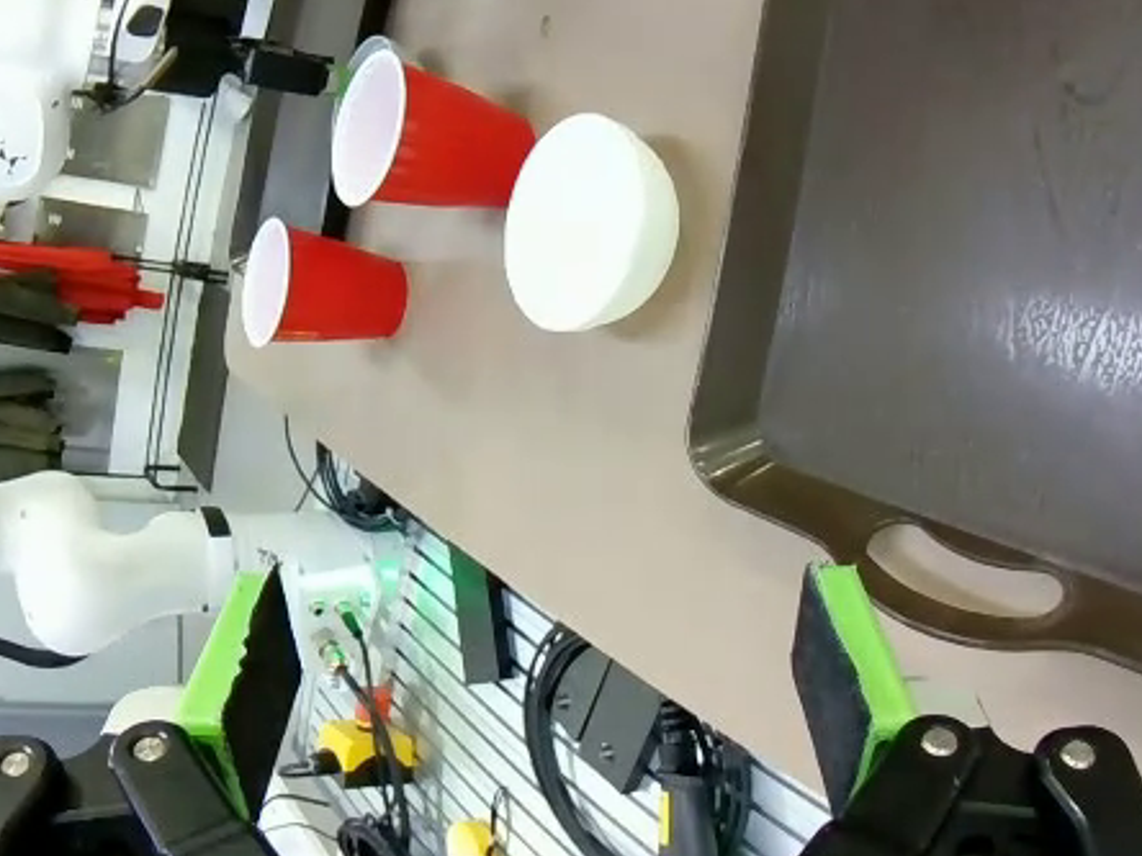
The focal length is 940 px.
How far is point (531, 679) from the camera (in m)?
0.74
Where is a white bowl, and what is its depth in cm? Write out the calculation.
Position in the image: (590, 237)
Opposite edges: (591, 114), (591, 327)
Span in the image = 327 - 114 = 213 px
True span ≈ 10.9 cm
Distance = focal length × true span / span in the image = 940 × 10.9 / 213 = 48.1 cm
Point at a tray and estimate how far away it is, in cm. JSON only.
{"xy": [1030, 296], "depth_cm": 30.7}
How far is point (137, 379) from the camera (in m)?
4.16
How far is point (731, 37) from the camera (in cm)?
45.0
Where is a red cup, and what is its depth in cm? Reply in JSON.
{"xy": [309, 289], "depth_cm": 66.9}
